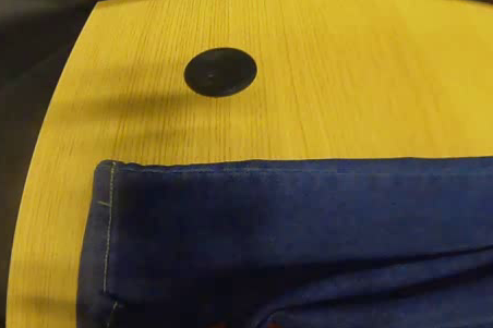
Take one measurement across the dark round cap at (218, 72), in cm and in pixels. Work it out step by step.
Physical size ≈ 5.2 cm
Opposite edges: (183, 72), (256, 72)
Apparent size = 256 − 183 = 73 px
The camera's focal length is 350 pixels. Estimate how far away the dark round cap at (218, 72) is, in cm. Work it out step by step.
Distance = focal length × physical size / apparent size = 350 × 5.2 / 73 = 24.9 cm
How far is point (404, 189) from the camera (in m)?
0.191
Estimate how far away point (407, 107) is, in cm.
22.2
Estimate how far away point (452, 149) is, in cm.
20.8
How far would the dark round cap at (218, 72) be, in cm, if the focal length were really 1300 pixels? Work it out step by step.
Distance = focal length × physical size / apparent size = 1300 × 5.2 / 73 = 92.6 cm
